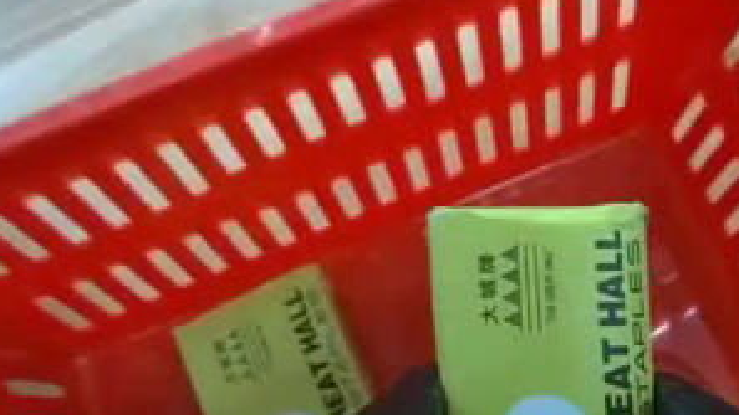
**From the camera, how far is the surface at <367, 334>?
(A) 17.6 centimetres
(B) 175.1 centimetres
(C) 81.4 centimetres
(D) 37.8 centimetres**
(A)

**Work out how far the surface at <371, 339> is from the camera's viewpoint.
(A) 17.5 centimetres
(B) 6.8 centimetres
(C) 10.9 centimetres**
(A)

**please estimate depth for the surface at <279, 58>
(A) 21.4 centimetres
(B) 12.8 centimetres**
(B)

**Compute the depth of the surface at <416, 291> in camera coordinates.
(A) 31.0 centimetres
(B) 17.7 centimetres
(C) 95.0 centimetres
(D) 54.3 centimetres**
(B)

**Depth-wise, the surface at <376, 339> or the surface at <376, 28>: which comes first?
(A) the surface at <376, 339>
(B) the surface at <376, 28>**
(B)

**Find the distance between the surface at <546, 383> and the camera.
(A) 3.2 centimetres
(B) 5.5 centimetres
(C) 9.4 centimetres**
(C)

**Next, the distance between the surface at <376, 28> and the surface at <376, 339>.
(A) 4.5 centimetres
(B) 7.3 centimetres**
(B)

